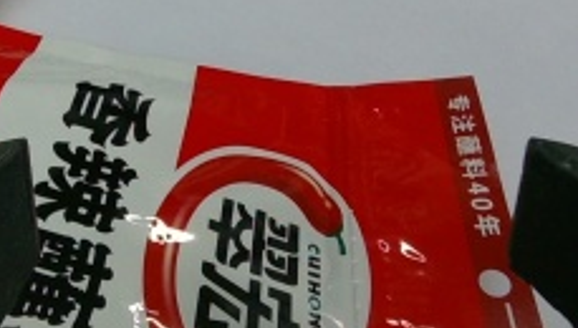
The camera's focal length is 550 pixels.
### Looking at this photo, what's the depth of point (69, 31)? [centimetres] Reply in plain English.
Seen from the camera, point (69, 31) lies at a depth of 19.7 cm.

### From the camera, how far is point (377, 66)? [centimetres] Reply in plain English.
Relative to the camera, point (377, 66) sits at a depth of 23.0 cm.

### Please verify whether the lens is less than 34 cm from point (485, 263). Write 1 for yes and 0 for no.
1

